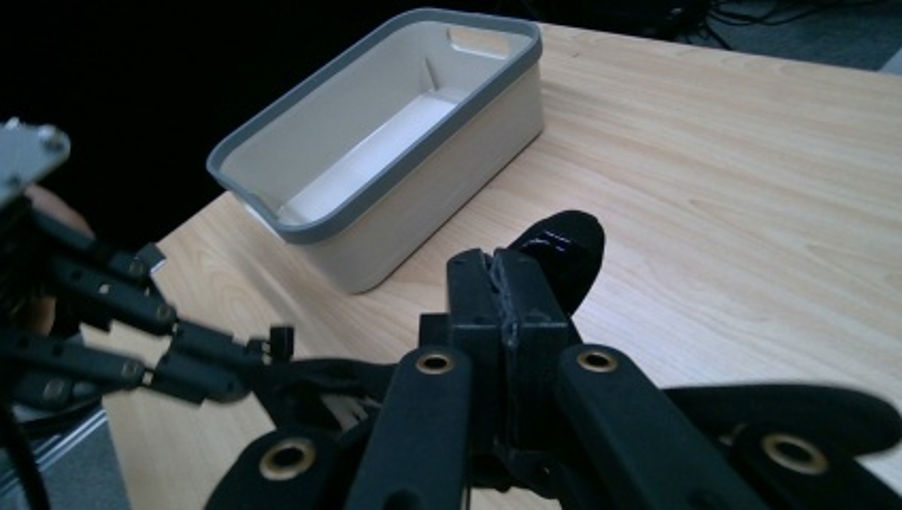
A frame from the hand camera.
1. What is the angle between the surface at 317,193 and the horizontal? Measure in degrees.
3
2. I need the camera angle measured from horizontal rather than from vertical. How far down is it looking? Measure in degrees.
48
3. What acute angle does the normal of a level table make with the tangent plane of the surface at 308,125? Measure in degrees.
3
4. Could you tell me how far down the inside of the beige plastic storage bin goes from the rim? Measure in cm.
8.6
